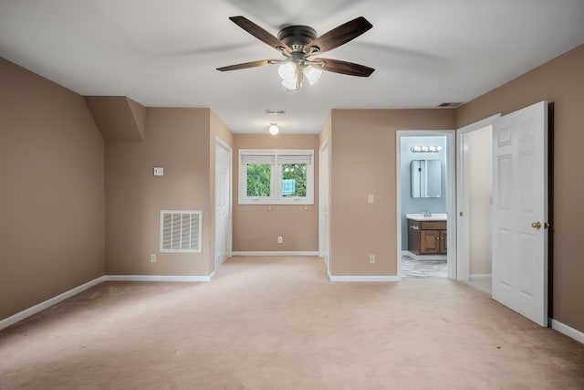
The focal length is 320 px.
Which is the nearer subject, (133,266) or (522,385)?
(522,385)

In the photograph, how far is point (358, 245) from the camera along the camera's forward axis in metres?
4.47

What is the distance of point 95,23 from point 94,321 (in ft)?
8.45

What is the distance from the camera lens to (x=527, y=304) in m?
3.09

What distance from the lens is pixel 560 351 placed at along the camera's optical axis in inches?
97.0

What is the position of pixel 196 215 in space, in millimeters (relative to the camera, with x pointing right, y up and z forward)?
(-1335, -281, 4516)

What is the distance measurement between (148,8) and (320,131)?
4182 millimetres

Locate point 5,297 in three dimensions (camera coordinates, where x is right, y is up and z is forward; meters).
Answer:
(-2.59, -0.92, 2.91)

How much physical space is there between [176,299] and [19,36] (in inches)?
111

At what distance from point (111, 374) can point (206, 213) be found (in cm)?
254

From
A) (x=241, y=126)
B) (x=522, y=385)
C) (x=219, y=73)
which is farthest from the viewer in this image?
(x=241, y=126)

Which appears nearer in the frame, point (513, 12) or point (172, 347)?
point (513, 12)

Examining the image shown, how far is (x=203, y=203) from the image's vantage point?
14.8 ft

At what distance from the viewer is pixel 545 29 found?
2.33m

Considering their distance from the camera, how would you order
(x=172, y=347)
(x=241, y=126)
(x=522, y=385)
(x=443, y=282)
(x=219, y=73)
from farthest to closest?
1. (x=241, y=126)
2. (x=443, y=282)
3. (x=219, y=73)
4. (x=172, y=347)
5. (x=522, y=385)

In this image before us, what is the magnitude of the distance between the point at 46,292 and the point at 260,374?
8.86ft

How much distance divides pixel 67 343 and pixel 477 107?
4.91 meters

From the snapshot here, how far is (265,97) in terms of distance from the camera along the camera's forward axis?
12.9 feet

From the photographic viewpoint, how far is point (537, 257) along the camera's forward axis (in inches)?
116

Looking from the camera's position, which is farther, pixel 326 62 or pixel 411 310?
pixel 411 310

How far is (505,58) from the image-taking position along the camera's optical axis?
9.36 feet

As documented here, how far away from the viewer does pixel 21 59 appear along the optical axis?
9.50 ft

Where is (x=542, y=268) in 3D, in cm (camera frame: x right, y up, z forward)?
(224, -66, 288)
